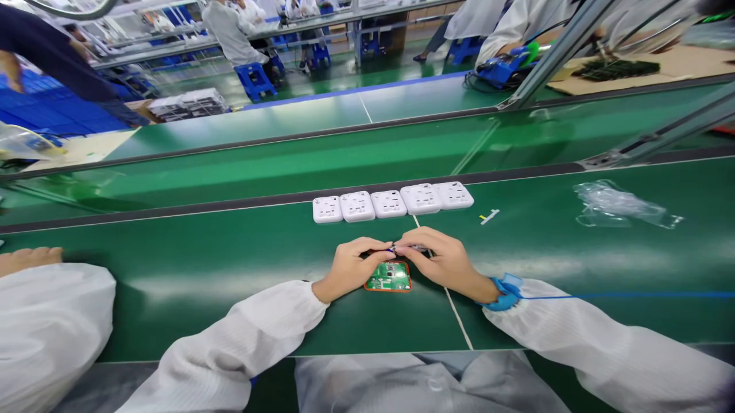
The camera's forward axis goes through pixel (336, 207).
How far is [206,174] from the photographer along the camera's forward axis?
670 millimetres

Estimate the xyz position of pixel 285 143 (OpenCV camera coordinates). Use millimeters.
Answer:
(-167, -281, 595)

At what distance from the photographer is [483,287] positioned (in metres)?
0.24

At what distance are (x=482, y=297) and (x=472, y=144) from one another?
0.79 metres

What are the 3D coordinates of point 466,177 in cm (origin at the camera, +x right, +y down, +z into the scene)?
(30.0, -9.0, 41.4)

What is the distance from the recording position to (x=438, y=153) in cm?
72.6

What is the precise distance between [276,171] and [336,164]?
22.0cm

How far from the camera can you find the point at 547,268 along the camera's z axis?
29.4 centimetres

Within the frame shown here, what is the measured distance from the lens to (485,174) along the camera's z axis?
41.7cm

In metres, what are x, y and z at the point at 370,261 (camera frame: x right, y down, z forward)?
(0.051, 0.108, 0.272)

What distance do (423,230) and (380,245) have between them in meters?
0.07

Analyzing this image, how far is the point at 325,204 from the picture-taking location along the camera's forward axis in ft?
1.31

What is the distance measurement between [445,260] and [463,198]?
203mm

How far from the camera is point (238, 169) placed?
65.2 cm

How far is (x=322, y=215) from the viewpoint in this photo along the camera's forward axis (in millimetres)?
381

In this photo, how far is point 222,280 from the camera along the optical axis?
0.51 m

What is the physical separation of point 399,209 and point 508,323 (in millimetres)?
252
